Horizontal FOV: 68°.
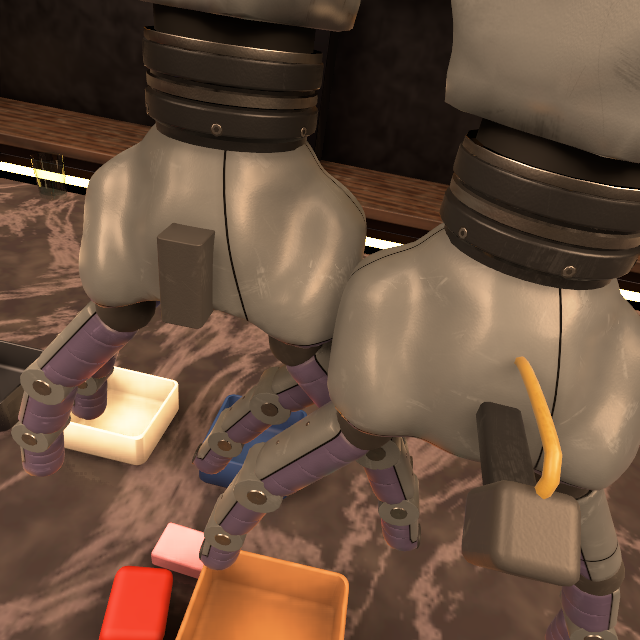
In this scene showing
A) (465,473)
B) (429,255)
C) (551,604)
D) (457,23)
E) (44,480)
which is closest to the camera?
(457,23)

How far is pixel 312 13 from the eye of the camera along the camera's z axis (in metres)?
0.14

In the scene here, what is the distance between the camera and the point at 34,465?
9.65 inches

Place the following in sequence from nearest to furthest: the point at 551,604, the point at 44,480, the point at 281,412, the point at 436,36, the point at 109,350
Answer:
the point at 109,350 → the point at 281,412 → the point at 551,604 → the point at 44,480 → the point at 436,36

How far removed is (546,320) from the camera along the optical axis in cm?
13.2

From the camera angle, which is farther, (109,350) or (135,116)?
(135,116)

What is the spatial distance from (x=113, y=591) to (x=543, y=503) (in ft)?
1.22

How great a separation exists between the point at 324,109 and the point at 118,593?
134.1 cm

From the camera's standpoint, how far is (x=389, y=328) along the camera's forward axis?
0.15 metres

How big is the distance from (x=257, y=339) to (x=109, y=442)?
291 millimetres

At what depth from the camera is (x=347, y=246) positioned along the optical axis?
0.560 ft

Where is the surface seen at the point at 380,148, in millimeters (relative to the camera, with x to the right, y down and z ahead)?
(194, -549, 1512)

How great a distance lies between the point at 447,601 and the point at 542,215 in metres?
0.44

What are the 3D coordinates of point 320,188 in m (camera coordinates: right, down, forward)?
(0.000, -0.047, 0.169)

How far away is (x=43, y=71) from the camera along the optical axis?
61.68 inches

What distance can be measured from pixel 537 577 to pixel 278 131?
0.14m

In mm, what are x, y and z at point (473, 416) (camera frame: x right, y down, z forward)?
(46, 29, 143)

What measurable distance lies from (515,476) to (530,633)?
42.4cm

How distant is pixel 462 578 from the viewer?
1.523ft

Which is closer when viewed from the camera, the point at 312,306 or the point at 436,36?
the point at 312,306

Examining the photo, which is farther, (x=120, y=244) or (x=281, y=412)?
(x=281, y=412)

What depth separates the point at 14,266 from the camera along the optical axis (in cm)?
81.8

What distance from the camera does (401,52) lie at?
1.36 m
